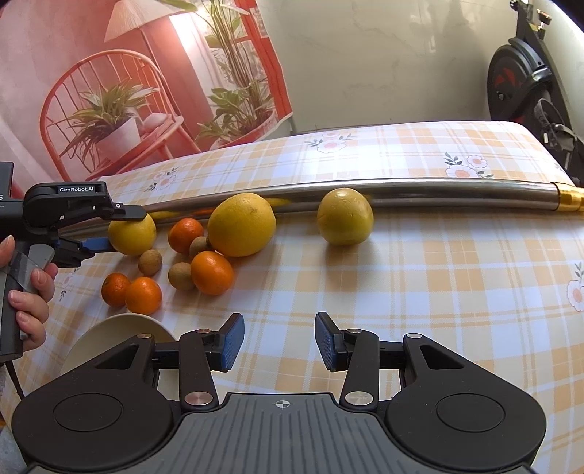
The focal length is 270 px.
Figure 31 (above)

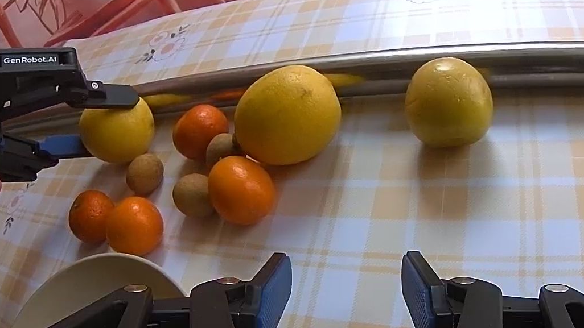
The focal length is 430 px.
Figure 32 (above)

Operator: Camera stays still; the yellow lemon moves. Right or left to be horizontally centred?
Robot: right
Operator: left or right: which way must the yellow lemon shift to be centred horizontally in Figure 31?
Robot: right
